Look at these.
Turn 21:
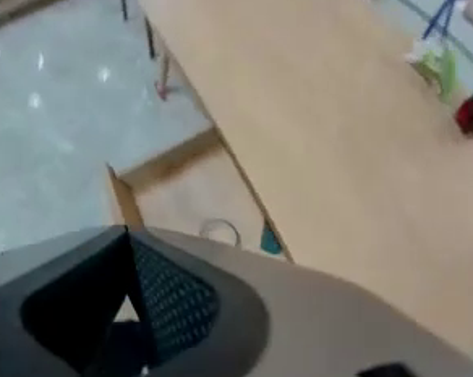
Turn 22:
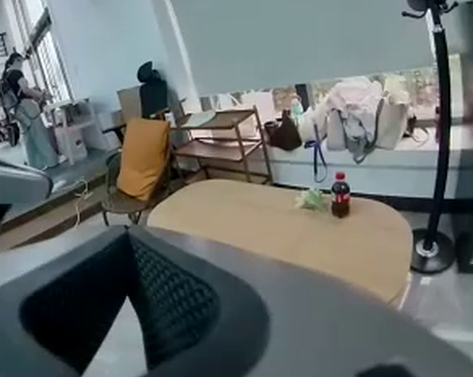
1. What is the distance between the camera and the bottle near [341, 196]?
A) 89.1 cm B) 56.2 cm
A) 89.1 cm
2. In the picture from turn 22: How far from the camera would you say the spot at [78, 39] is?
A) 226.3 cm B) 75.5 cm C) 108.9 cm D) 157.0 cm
A) 226.3 cm
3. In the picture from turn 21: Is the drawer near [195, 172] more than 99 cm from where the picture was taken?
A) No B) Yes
A) No
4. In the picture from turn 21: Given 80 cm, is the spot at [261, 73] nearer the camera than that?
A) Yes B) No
A) Yes
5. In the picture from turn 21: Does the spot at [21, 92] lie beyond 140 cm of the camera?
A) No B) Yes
A) No
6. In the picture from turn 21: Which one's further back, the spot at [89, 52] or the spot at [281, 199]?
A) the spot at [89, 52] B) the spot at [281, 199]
A) the spot at [89, 52]
